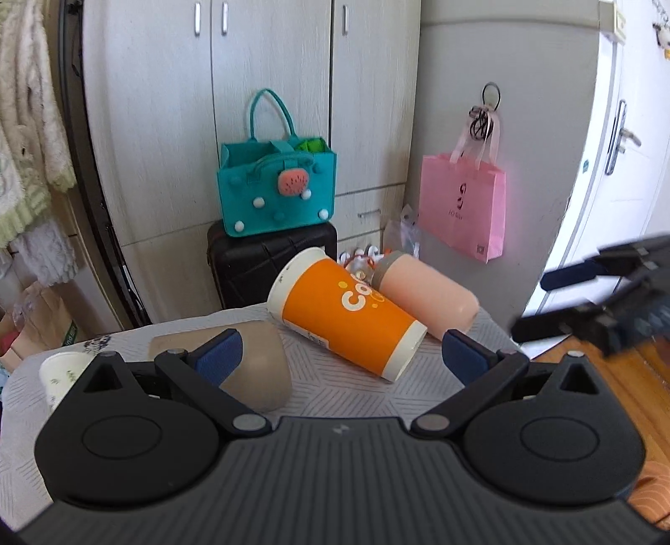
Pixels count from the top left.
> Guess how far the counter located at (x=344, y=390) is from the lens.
0.26 metres
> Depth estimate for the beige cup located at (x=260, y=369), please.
0.21 metres
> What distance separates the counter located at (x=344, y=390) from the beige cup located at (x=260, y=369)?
0.09 metres
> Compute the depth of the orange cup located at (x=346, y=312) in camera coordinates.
0.26 metres
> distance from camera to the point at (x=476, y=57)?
0.73 metres
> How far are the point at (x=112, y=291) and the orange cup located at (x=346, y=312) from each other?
1.09 metres
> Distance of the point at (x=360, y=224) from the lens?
1.18 metres
